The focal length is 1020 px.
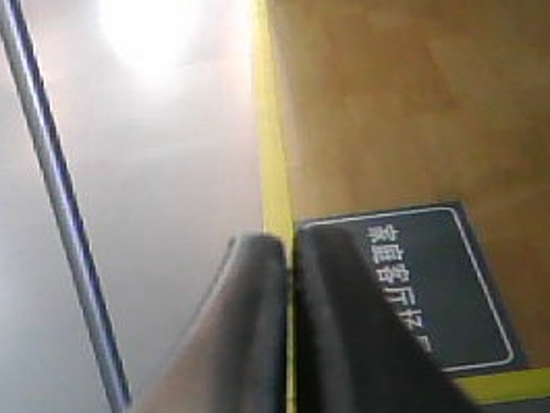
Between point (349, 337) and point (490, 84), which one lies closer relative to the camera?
point (349, 337)

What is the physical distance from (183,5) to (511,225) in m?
1.474

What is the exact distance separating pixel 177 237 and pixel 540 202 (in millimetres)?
653

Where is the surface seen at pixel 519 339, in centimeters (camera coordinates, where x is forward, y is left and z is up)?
(153.3, -35.5, -18.9)

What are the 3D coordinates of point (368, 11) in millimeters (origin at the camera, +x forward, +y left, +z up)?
(2699, -250, 518)

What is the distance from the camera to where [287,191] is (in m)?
1.973

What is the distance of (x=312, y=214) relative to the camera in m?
1.896

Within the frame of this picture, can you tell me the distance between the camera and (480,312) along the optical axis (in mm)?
1596

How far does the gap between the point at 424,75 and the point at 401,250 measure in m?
0.678

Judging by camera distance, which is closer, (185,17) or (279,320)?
(279,320)

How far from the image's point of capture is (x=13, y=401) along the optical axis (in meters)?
1.583

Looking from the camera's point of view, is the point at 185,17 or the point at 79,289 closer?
the point at 79,289

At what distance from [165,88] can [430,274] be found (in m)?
1.010

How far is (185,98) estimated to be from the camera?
7.877 ft

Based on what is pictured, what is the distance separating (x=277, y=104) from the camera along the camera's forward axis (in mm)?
2298

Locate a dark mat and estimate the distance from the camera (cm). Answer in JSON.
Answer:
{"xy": [426, 289], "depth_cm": 166.1}

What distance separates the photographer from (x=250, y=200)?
1971 millimetres

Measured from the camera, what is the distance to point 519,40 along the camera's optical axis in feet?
7.890
